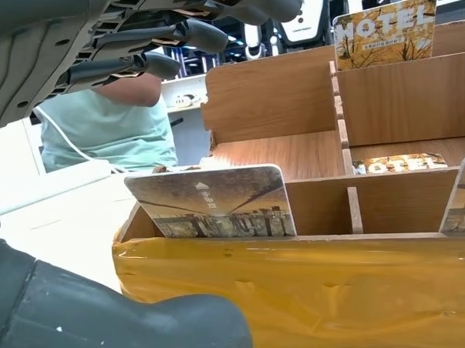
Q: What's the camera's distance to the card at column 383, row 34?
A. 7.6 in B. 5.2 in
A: A. 7.6 in
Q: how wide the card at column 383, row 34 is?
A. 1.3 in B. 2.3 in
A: A. 1.3 in
